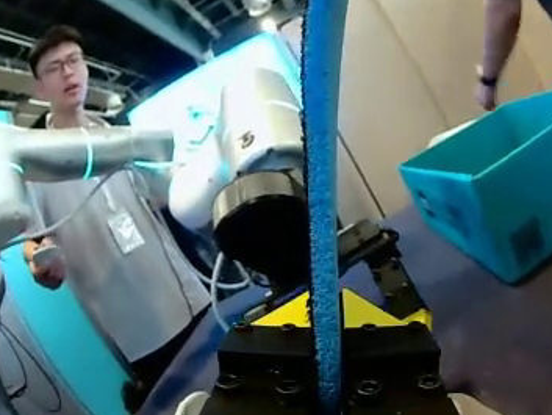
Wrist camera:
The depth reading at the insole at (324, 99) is 6.5 cm.
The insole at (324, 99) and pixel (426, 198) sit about 51.6 cm from each other.
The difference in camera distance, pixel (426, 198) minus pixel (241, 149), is 21.7 cm.
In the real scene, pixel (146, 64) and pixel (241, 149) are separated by 693.8 cm, point to point.
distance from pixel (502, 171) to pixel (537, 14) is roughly 206.0 cm
